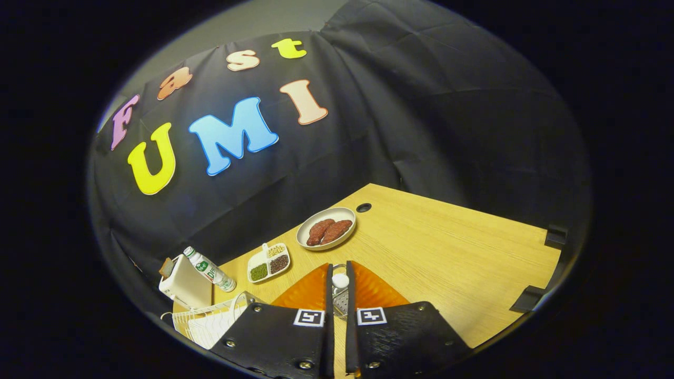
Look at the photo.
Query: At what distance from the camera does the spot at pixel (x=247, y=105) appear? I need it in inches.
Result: 23.4
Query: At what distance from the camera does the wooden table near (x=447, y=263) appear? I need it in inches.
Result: 9.6
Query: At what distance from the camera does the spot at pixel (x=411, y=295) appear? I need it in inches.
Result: 8.7
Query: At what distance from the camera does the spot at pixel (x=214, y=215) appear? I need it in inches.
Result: 23.2
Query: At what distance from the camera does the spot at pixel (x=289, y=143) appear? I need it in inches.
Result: 28.7
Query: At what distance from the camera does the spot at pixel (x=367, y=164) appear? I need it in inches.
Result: 37.4
